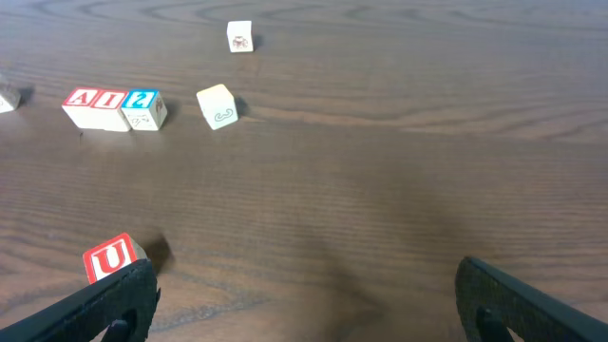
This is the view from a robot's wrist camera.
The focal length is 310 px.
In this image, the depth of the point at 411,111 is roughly 33.9 cm.
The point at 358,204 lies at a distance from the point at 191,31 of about 37.0 cm.
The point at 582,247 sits 23.9 cm from the camera.
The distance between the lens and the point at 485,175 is 28.4 cm.
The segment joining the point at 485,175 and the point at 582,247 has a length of 8.7 cm.
